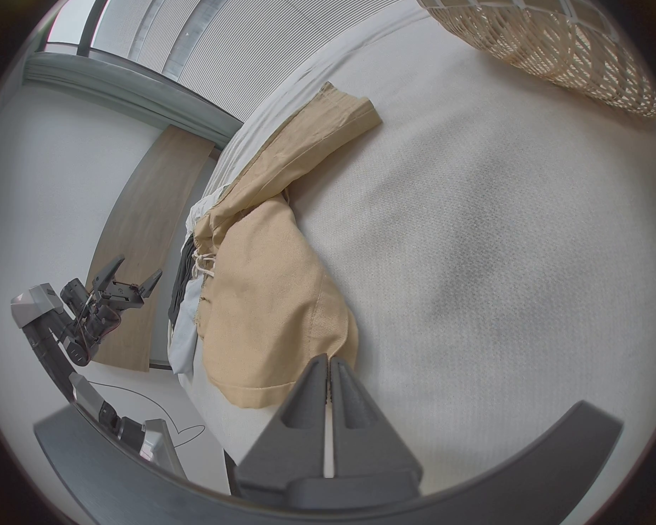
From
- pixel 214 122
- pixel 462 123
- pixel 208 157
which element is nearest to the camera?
pixel 462 123

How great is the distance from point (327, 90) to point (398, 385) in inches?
16.06

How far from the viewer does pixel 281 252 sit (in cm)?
13.4

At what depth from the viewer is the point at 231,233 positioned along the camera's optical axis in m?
0.180

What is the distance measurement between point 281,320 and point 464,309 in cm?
9.8

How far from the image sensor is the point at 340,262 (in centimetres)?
14.2

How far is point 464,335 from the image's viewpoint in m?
0.072

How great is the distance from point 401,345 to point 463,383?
1.52 inches

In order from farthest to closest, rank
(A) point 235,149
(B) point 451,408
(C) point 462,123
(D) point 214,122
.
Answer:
1. (D) point 214,122
2. (A) point 235,149
3. (C) point 462,123
4. (B) point 451,408

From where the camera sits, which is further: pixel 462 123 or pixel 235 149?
pixel 235 149

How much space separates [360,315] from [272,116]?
0.614 meters

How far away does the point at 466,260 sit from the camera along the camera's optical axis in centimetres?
8.0

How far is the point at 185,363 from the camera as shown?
0.336 metres

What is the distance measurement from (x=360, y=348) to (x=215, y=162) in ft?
5.097

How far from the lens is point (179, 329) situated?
1.326 feet

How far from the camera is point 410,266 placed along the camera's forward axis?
101mm

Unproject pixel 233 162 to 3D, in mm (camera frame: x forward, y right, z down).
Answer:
(576, -345, -365)

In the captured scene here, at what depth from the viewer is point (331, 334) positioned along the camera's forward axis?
98 mm

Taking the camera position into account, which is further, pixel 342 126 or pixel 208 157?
pixel 208 157

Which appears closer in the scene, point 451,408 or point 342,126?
point 451,408

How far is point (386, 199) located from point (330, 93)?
27.1cm

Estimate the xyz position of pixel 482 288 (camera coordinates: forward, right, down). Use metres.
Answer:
(0.072, 0.074, 0.013)

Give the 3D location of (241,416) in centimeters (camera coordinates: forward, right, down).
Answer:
(17.7, -10.9, 19.5)
